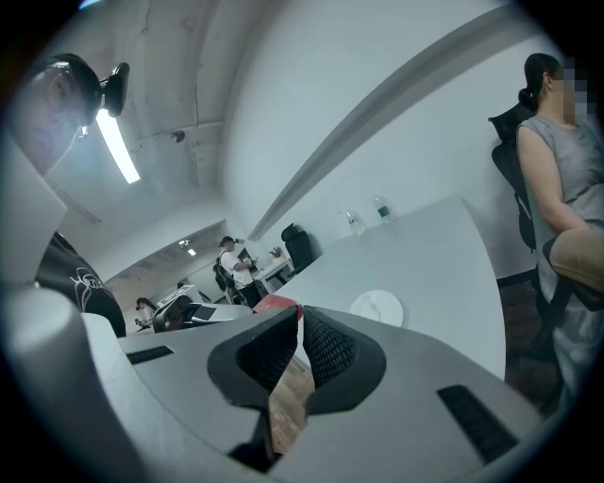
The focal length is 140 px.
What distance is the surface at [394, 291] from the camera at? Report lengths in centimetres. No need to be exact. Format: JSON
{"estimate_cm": 31}

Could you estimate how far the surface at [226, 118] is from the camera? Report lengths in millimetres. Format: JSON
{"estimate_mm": 1511}

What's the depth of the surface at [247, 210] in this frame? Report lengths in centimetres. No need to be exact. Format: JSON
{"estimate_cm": 217}

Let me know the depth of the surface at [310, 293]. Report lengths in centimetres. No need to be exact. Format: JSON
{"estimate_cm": 59}

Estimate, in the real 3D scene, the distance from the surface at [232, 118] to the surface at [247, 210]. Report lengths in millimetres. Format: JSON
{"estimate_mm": 1351}

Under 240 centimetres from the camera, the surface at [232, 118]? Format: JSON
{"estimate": true}

